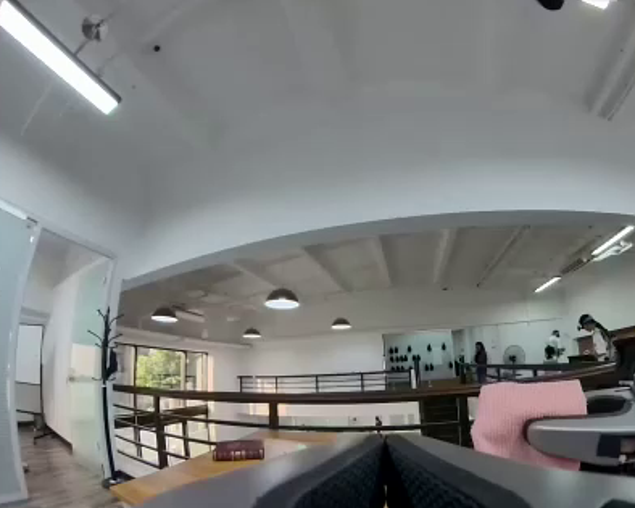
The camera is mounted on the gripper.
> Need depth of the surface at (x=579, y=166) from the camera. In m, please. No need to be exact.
1.3 m
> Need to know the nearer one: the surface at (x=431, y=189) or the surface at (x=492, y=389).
The surface at (x=492, y=389)
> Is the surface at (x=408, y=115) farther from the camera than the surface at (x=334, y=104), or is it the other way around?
The surface at (x=334, y=104)
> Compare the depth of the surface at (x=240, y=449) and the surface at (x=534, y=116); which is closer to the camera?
The surface at (x=240, y=449)
